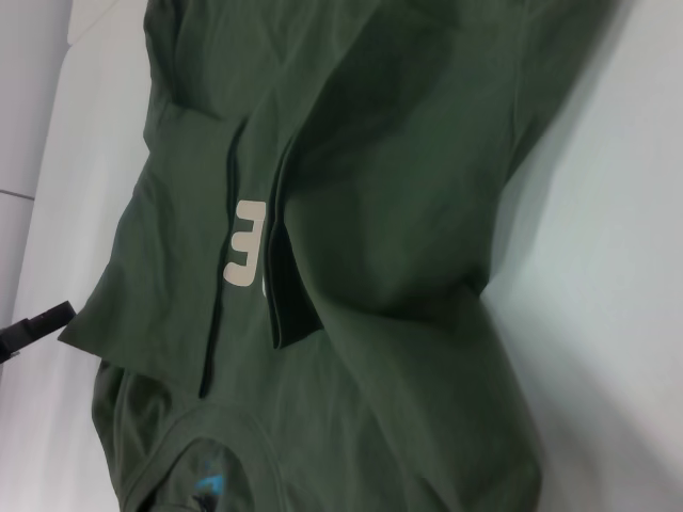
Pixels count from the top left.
Seen from the camera, pixel (192, 29) lies at a depth of 51.0cm.
Pixel (600, 350) sits 21.3cm from the camera.
Seen from the camera, of pixel (223, 114) and pixel (72, 181) the further one is pixel (72, 181).
Measured in 3D, the distance from pixel (192, 29) to pixel (223, 114) is 10.6cm.
